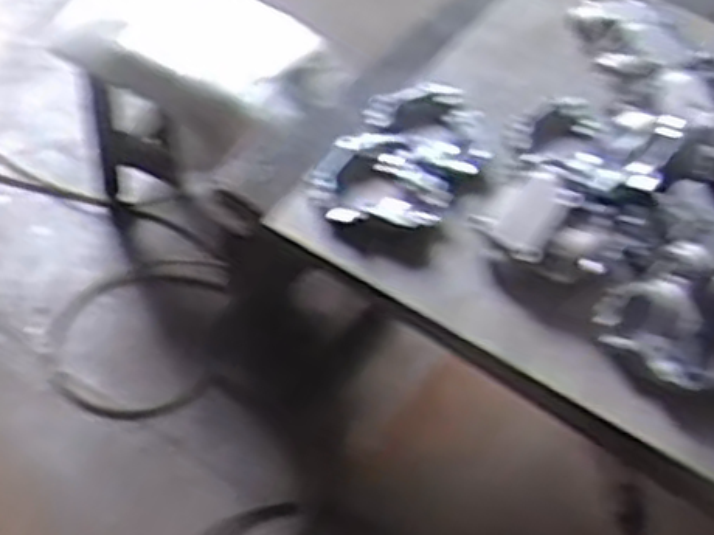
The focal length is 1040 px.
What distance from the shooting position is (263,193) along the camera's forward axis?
1.405 metres

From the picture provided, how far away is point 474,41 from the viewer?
1.640m

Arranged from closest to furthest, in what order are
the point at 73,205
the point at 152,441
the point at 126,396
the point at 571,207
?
the point at 571,207 → the point at 152,441 → the point at 126,396 → the point at 73,205

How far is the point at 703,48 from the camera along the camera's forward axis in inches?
60.20

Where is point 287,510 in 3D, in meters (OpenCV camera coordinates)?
(-0.100, 0.352, 1.506)

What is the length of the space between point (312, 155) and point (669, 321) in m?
0.512

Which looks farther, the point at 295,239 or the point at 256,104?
the point at 256,104

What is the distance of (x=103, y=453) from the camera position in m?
1.523

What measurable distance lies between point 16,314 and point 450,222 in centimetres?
81.5

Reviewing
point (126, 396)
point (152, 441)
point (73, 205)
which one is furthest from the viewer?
point (73, 205)

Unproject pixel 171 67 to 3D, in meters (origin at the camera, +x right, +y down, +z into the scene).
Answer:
(-0.281, -0.304, 1.569)

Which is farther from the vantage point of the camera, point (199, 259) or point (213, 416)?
point (199, 259)

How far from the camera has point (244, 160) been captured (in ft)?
4.585

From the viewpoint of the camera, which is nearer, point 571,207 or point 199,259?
point 571,207

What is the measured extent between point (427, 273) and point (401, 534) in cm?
47.4

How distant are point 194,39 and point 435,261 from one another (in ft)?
1.858

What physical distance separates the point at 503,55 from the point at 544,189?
1.392 feet

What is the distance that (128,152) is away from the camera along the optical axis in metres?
1.832

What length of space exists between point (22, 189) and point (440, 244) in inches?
37.13

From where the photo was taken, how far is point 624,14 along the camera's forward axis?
5.513ft

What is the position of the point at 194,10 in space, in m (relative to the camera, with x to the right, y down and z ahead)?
(-0.253, -0.402, 1.613)

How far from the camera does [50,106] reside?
204.7 centimetres

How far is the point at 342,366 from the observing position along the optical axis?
1.837 metres
